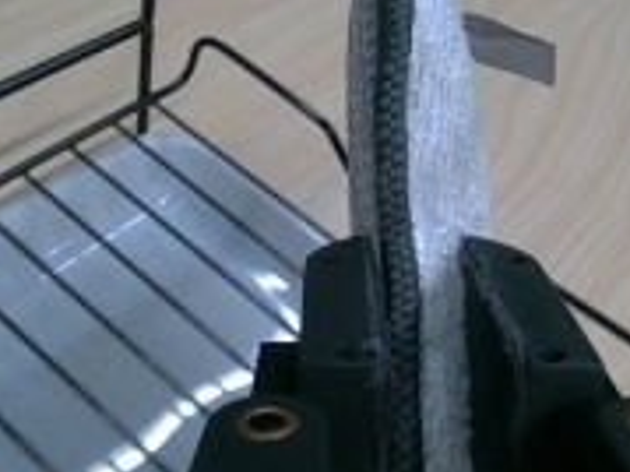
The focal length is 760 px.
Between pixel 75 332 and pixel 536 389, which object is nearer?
pixel 536 389

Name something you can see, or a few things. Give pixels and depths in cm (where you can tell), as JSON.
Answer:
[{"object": "rack", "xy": [40, 241], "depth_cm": 23.6}, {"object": "plate", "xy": [413, 75]}]

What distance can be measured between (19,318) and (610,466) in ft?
0.622

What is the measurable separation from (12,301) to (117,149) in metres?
0.065

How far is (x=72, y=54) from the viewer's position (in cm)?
22.3

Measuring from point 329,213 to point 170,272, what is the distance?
7.4 cm

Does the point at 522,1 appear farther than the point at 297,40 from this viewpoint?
Yes

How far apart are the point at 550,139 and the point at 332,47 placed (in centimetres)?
11.0

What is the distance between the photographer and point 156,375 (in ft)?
0.730

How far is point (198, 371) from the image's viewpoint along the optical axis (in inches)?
8.94

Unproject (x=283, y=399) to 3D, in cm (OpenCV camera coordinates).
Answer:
(-0.3, 1.6, 7.4)

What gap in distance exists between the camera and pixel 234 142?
11.97 inches

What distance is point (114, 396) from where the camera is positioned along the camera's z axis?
0.215m

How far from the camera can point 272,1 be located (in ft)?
1.213

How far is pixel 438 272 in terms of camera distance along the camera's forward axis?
0.101 metres

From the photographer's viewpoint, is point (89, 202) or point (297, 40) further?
point (297, 40)

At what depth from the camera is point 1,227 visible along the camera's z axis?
0.231 m

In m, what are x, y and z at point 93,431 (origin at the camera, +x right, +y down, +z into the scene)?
(-0.060, 0.053, 0.207)
